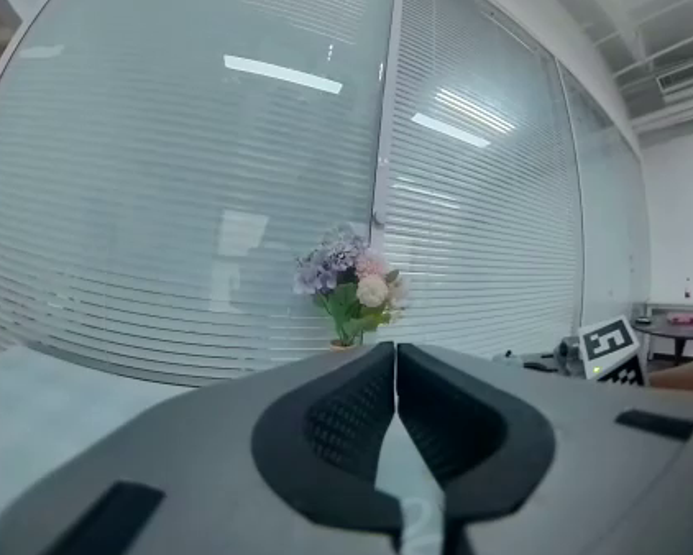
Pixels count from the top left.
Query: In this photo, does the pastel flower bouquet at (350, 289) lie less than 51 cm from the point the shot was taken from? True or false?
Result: True.
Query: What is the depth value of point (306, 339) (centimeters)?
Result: Roughly 54.7 cm from the viewpoint.
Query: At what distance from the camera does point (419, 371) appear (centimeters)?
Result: 10.0 cm, roughly.
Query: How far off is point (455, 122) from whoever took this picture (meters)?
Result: Its depth is about 0.593 m.
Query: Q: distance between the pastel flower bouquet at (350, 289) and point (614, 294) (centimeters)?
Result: I get 178.2 cm.
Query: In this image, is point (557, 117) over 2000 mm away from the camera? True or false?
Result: False.
